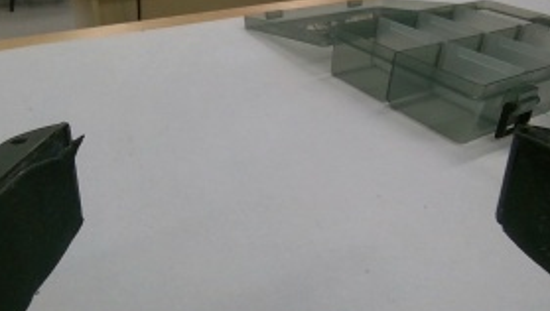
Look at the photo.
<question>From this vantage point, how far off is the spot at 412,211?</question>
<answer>221 mm.</answer>
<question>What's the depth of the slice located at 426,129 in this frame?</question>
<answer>Can't see any slice.</answer>
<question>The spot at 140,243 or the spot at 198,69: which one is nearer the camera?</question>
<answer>The spot at 140,243.</answer>
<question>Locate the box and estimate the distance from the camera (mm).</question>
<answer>476,67, 299 mm</answer>
